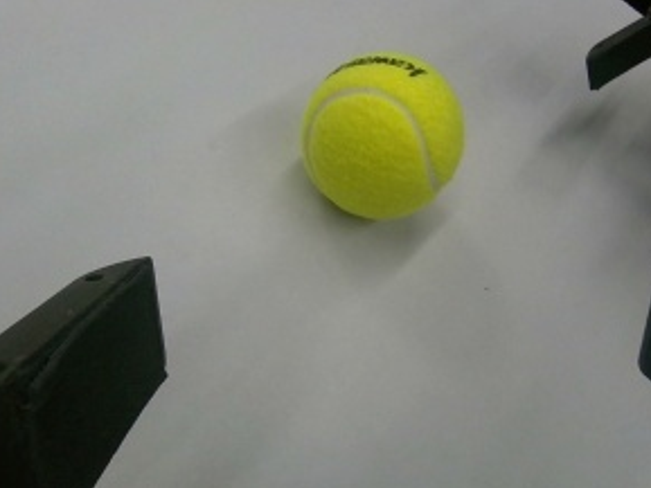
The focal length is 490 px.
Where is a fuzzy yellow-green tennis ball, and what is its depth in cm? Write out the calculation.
Position in the image: (384, 136)
Opposite edges: (382, 52), (382, 219)
Apparent span = 219 - 52 = 167 px
Actual span: about 6.3 cm
Depth = focal length * actual span / apparent span = 490 * 6.3 / 167 = 18.5 cm
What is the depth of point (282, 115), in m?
0.237
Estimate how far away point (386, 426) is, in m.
0.181
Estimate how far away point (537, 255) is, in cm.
24.8
